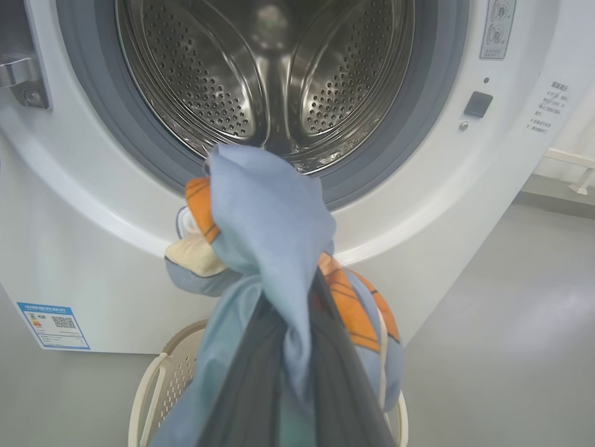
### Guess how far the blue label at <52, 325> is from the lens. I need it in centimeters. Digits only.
41.3

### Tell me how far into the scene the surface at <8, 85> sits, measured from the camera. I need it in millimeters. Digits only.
232

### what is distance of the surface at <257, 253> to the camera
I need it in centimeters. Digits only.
8.6

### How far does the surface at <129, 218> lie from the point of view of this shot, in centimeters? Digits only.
34.0

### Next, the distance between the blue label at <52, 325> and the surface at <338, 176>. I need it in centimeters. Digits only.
43.8

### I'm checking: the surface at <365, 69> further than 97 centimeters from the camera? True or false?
false

